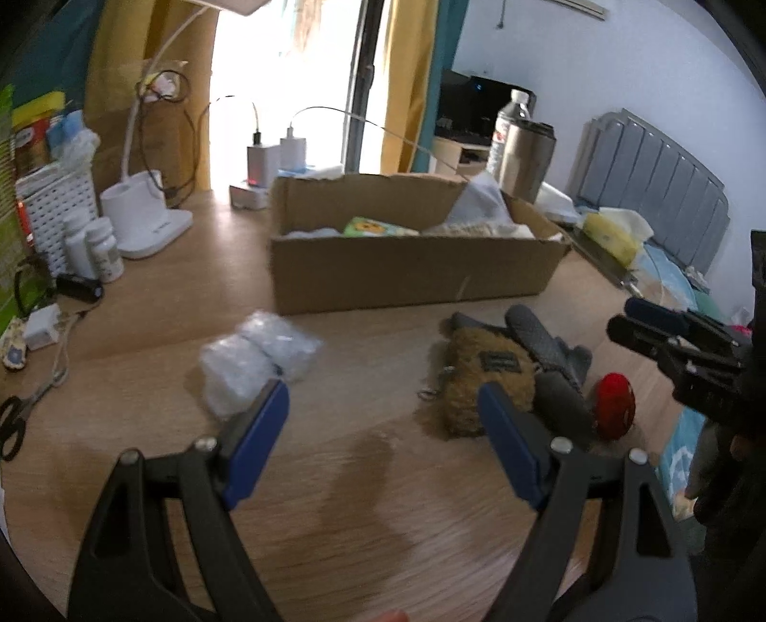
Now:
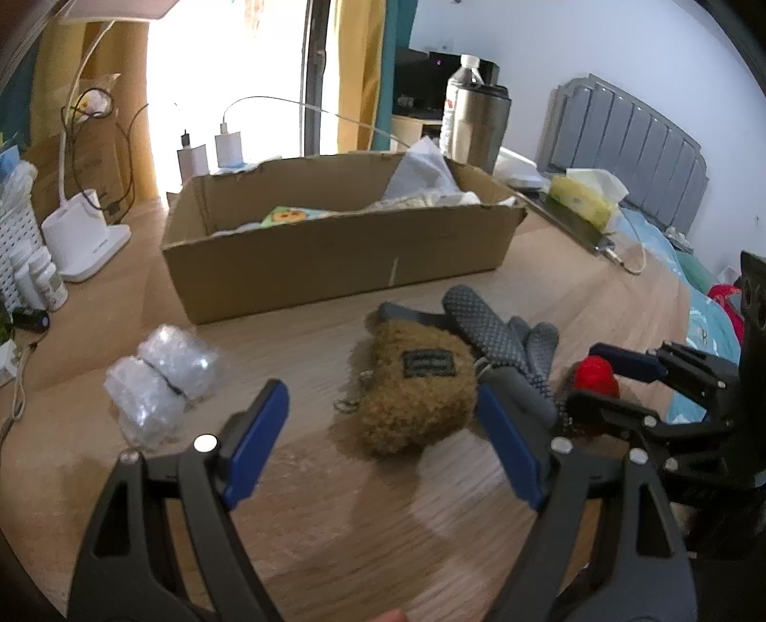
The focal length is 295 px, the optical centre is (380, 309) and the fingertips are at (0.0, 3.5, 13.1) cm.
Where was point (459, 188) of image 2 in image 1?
[512, 220]
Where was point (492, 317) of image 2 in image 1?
[543, 332]
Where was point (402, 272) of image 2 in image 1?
[468, 289]
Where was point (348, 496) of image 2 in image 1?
[432, 470]
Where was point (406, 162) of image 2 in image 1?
[469, 191]
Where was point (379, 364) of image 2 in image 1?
[460, 361]
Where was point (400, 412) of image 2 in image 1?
[481, 398]
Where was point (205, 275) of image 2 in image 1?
[307, 270]
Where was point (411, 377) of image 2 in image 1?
[489, 371]
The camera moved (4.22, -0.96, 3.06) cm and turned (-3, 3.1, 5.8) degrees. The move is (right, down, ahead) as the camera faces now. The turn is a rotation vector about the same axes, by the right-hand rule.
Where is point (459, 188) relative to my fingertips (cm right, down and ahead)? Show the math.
Match in image 1: (512, 220)
Lens distortion: too large to triangulate
Estimated depth ≈ 27.8 cm
Right of the camera ≈ 8.1 cm
Down from the camera ≈ -12.5 cm
From the fingertips = (right, down, depth) - fingertips = (8.1, -12.5, 27.8) - (0.0, 3.5, 13.1) = (8.1, -16.0, 14.7) cm
Between the fingers? no
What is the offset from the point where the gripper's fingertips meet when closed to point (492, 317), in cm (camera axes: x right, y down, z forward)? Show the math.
Match in image 1: (543, 332)
Lens distortion: too large to triangulate
Estimated depth ≈ 16.3 cm
Right of the camera ≈ 6.5 cm
Down from the camera ≈ 0.4 cm
From the fingertips = (right, down, depth) - fingertips = (6.5, 0.4, 16.3) - (0.0, 3.5, 13.1) = (6.5, -3.1, 3.2) cm
Between the fingers? no
